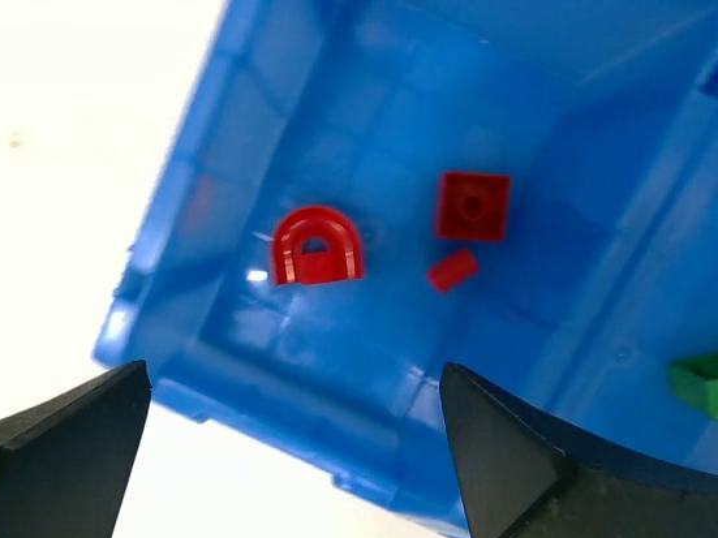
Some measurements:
Input: Find which of the bright blue rectangular plastic bin seen at column 263, row 353 and the green brick seen at column 699, row 381 is closer to the robot's fingertips.
Output: The bright blue rectangular plastic bin is nearer.
Input: Which is nearer the fingertip pads, the arch-shaped brick seen at column 317, row 246 or the square brick seen at column 471, row 207?
Output: The arch-shaped brick.
